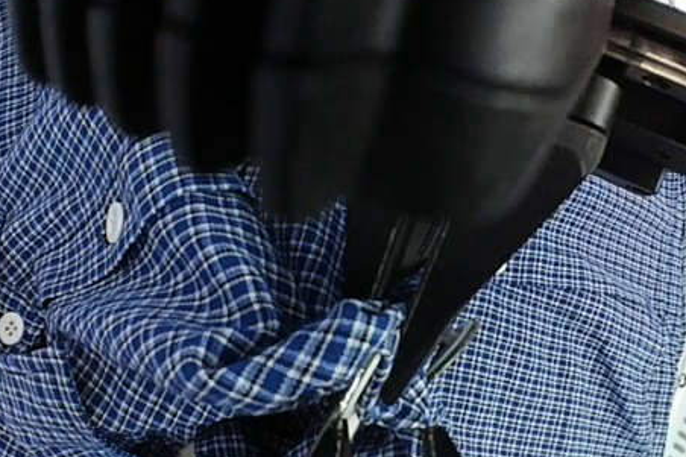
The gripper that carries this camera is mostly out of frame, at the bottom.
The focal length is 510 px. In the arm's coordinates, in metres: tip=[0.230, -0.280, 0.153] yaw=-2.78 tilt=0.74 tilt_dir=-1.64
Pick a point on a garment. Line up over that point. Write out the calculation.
Garment: at (184, 316)
Where the gripper would land: (280, 366)
Gap right in the image ≈ -0.040 m
Gap up in the image ≈ 0.027 m
Image right, in the arm's axes = (cos(yaw), sin(yaw)) = (cos(-2.78), sin(-2.78)) = (-0.935, -0.354)
Image up, in the arm's axes = (-sin(yaw), cos(yaw)) = (0.354, -0.935)
Move = gap right · image right + gap up · image up = -0.040 · (-0.935, -0.354) + 0.027 · (0.354, -0.935) = (0.047, -0.011) m
Goal = tip + move = (0.230, -0.280) + (0.047, -0.011) = (0.277, -0.291) m
Distance to move = √(0.047² + (-0.011)²) = 0.048 m
Lined up before the move (within 0.02 m)? 0.048 ≥ 0.02, so no
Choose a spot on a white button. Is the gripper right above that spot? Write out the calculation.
White button: at (9, 325)
Where the gripper would land: (280, 366)
Gap right in the image ≈ -0.114 m
Gap up in the image ≈ 0.015 m
Image right, in the arm's axes = (cos(yaw), sin(yaw)) = (cos(-2.78), sin(-2.78)) = (-0.935, -0.354)
Image up, in the arm's axes = (-sin(yaw), cos(yaw)) = (0.354, -0.935)
Move = gap right · image right + gap up · image up = -0.114 · (-0.935, -0.354) + 0.015 · (0.354, -0.935) = (0.112, 0.026) m
Goal = tip + move = (0.230, -0.280) + (0.112, 0.026) = (0.342, -0.254) m
Distance to move = √(0.112² + 0.026²) = 0.115 m
Lined up (within 0.02 m)? 0.115 ≥ 0.02, so no
